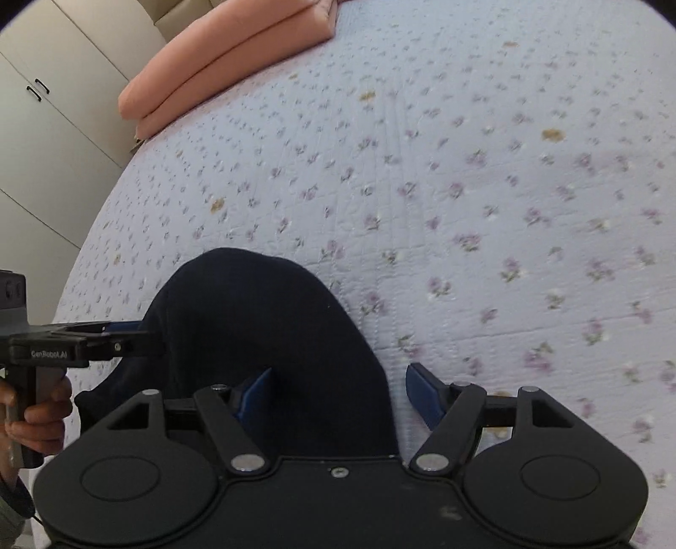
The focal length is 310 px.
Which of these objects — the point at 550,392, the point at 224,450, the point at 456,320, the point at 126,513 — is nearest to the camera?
the point at 126,513

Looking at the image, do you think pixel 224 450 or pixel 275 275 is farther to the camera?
pixel 275 275

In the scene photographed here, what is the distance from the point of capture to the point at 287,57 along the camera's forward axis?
535 millimetres

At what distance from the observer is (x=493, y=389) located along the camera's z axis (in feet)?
0.47

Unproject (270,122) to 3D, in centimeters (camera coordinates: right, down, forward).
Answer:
(-9.8, -24.0, 38.0)

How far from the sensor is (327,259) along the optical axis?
226 mm

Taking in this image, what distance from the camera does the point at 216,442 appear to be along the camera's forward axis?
0.06m

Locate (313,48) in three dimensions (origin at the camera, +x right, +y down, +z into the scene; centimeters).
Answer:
(-5.8, -51.3, 50.3)

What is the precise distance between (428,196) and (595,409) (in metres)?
0.18

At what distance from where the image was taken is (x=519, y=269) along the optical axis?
0.541ft

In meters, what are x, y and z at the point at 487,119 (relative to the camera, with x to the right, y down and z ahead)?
(0.131, -0.158, 0.227)

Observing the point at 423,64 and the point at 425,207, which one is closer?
the point at 425,207

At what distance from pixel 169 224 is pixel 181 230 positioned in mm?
45

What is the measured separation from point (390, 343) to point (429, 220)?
0.09 metres

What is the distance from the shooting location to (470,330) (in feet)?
0.54

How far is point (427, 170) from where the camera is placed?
0.23 meters

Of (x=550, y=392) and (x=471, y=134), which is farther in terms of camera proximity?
(x=471, y=134)

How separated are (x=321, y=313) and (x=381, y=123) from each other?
22.3cm

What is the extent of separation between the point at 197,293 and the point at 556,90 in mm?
371

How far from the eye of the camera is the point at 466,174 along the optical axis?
0.21 meters

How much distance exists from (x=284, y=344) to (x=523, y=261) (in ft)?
0.48

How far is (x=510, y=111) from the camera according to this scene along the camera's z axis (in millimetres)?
222

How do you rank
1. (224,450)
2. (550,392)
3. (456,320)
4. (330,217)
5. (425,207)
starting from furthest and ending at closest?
1. (330,217)
2. (425,207)
3. (456,320)
4. (550,392)
5. (224,450)
